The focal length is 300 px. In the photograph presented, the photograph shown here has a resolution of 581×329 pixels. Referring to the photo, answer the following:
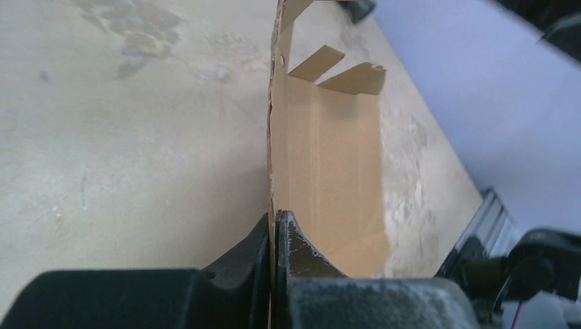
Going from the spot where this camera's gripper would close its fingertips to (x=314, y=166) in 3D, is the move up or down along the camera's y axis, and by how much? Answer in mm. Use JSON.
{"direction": "up", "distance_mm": 24}

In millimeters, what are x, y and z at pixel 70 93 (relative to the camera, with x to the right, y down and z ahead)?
(-184, -60, 239)

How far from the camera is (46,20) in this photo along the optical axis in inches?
9.85

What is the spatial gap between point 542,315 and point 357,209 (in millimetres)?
535

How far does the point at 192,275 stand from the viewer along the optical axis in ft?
0.116

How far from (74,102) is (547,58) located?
71.9 centimetres

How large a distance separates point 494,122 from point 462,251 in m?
0.309

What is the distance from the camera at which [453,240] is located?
0.488 m

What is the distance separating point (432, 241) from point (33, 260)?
46.8 cm

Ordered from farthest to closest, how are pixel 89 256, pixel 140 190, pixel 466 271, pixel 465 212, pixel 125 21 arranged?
1. pixel 465 212
2. pixel 466 271
3. pixel 125 21
4. pixel 140 190
5. pixel 89 256

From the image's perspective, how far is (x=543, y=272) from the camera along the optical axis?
33.8 cm

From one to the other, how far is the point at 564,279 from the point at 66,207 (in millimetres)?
494

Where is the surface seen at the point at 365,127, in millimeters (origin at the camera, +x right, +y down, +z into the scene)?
(78, -44, 328)

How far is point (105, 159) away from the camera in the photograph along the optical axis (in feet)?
0.770

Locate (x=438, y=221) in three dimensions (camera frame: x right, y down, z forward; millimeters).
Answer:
(239, 90, 486)

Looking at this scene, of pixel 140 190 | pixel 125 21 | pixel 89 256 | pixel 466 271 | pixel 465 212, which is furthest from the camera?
pixel 465 212

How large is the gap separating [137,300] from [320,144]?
0.817ft

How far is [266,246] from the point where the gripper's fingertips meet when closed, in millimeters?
42

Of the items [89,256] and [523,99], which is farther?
[523,99]

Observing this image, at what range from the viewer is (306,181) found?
25.5 centimetres

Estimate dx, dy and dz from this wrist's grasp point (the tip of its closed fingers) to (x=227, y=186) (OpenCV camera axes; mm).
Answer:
(-58, -5, 140)

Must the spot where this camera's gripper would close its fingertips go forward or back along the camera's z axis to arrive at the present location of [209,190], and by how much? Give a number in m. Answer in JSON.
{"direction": "forward", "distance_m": 0.127}

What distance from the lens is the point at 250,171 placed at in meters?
0.310

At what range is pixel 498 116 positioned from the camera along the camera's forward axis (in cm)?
60.8

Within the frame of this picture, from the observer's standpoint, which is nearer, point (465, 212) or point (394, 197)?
point (394, 197)

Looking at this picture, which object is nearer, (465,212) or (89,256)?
(89,256)

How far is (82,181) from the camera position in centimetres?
22.0
